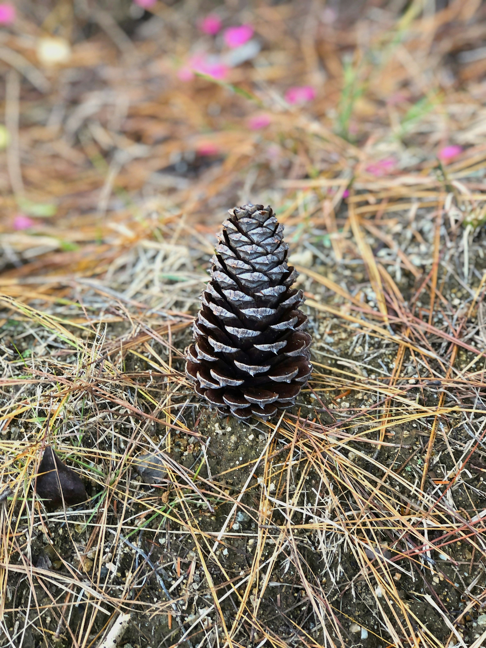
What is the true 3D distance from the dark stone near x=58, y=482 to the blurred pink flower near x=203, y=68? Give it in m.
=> around 0.430 meters
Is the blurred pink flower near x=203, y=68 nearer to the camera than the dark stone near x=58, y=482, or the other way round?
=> the dark stone
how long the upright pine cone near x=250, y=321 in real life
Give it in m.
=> around 0.096 meters
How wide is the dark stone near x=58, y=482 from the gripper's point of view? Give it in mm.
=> around 25 millimeters
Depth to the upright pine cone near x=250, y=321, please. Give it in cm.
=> around 31.2 centimeters
